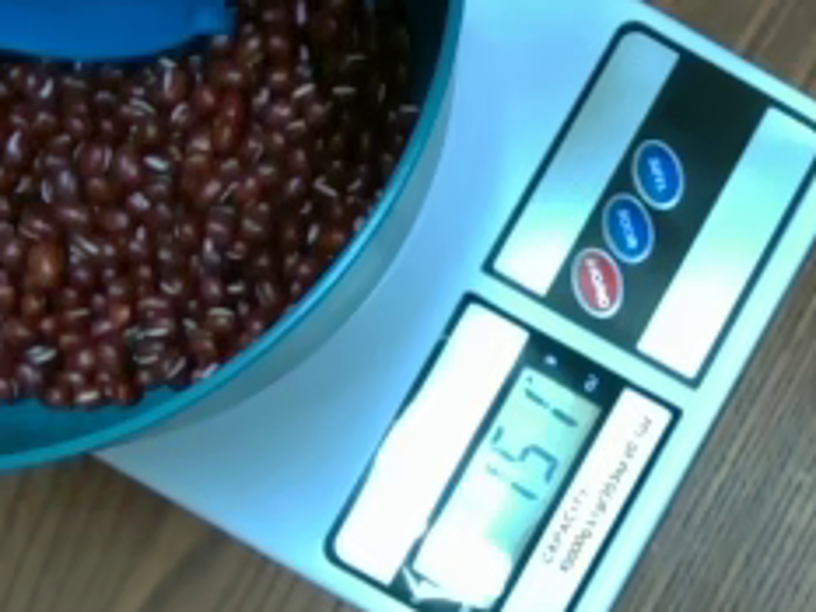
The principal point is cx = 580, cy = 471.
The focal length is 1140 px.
### where is the display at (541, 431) relative to the camera? answer as x, y, z in centimeters, using x right, y down, z forward.
(-0.9, -0.9, 25.4)

